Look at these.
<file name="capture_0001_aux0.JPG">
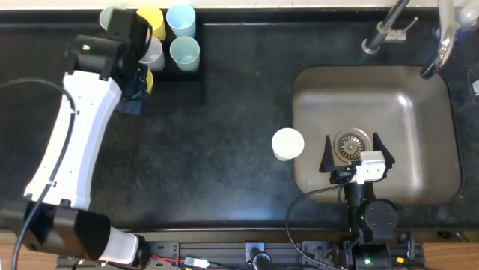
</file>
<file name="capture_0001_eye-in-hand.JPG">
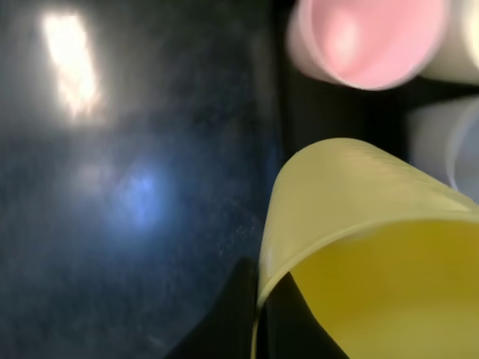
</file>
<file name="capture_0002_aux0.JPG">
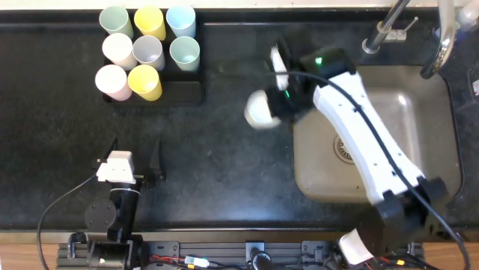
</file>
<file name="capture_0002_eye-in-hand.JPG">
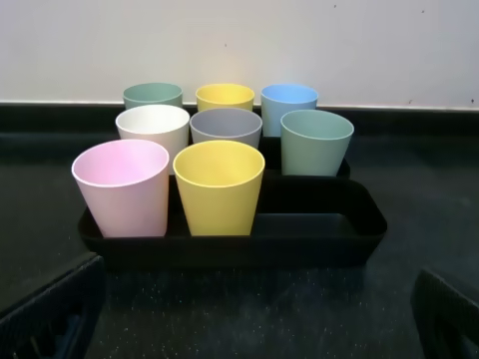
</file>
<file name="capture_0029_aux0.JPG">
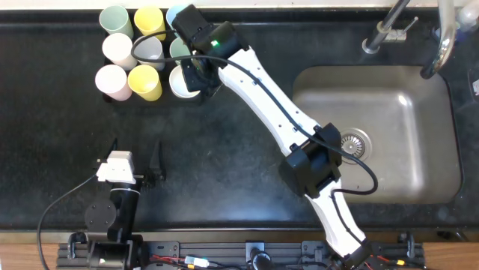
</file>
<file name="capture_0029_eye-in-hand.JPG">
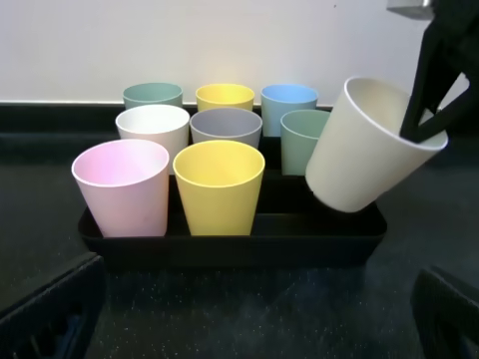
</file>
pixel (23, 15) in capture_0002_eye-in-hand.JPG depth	41 cm.
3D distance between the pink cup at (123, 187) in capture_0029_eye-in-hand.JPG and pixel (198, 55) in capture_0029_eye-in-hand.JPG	28 cm.
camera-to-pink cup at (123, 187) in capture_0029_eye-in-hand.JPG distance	23 cm.
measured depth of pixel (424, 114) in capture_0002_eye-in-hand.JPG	49 cm.
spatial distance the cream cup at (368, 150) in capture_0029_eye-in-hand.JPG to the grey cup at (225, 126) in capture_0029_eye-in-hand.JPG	19 cm.
